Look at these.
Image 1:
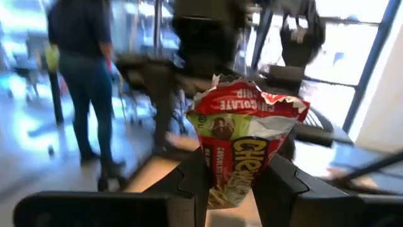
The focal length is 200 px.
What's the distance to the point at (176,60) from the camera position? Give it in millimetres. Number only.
201

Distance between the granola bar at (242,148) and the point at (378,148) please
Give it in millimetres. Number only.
3591

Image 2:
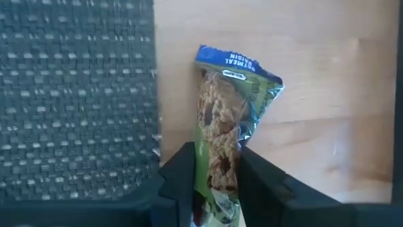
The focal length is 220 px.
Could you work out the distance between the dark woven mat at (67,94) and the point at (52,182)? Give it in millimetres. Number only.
38

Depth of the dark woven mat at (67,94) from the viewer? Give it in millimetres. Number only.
89

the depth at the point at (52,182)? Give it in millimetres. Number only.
91

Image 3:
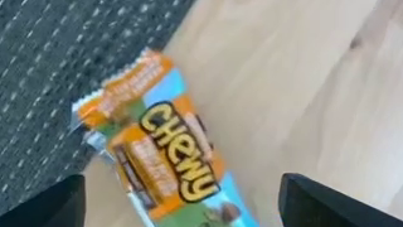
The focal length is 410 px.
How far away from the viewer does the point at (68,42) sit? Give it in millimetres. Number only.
137

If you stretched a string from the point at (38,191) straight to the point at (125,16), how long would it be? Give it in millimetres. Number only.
69

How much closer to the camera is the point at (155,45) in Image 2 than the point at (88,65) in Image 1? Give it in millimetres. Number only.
1465

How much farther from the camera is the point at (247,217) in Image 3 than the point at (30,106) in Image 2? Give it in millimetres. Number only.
53

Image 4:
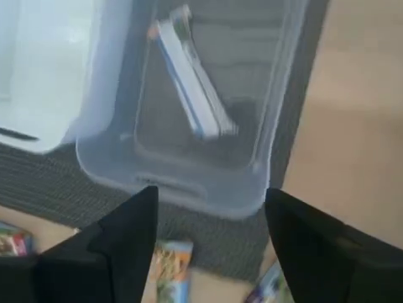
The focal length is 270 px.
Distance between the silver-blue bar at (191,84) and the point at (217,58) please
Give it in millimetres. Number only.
40

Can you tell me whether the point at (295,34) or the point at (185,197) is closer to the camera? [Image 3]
point at (185,197)

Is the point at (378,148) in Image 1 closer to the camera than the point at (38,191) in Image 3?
no

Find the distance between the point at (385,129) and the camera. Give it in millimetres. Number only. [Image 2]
146

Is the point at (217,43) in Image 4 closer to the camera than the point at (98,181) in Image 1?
yes

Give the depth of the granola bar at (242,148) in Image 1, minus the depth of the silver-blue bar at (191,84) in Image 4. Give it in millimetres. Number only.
-158

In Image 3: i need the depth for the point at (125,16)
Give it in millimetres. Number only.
140

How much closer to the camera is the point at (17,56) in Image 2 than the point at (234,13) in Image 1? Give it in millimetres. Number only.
83

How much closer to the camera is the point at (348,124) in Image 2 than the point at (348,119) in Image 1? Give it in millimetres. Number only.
2952

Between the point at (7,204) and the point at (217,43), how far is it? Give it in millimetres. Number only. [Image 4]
305

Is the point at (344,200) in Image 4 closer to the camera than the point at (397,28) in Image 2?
no

